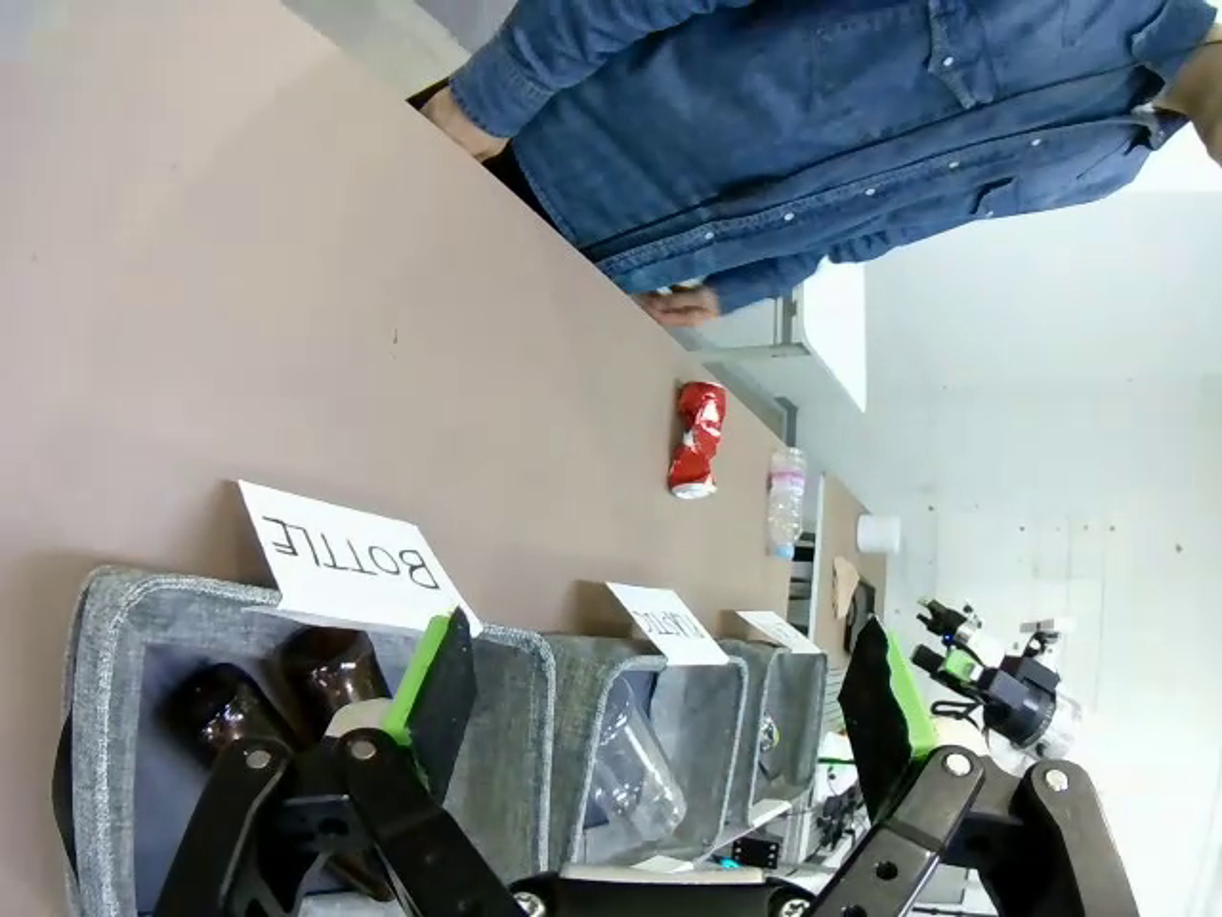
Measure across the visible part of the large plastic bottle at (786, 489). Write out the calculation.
True size ≈ 17.1 cm
Edges: (782, 556), (789, 448)
Size in pixels = √((789 − 782)² + (556 − 448)²) = 108 px
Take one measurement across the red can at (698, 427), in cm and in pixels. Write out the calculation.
True size ≈ 13.1 cm
Edges: (690, 496), (704, 383)
Size in pixels = √((704 − 690)² + (496 − 383)²) = 114 px
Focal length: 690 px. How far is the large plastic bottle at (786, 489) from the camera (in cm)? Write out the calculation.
Distance from the camera = focal length × true size / size in pixels = 690 × 17.1 / 108 = 109.3 cm
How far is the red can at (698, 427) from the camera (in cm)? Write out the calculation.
Distance from the camera = focal length × true size / size in pixels = 690 × 13.1 / 114 = 79.3 cm
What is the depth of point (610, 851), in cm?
61.0
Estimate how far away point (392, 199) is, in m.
0.45
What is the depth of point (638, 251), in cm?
73.0
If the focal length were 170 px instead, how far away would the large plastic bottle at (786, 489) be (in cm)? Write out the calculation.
Distance from the camera = focal length × true size / size in pixels = 170 × 17.1 / 108 = 26.9 cm
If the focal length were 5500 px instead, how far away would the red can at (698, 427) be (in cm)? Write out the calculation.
Distance from the camera = focal length × true size / size in pixels = 5500 × 13.1 / 114 = 632.0 cm
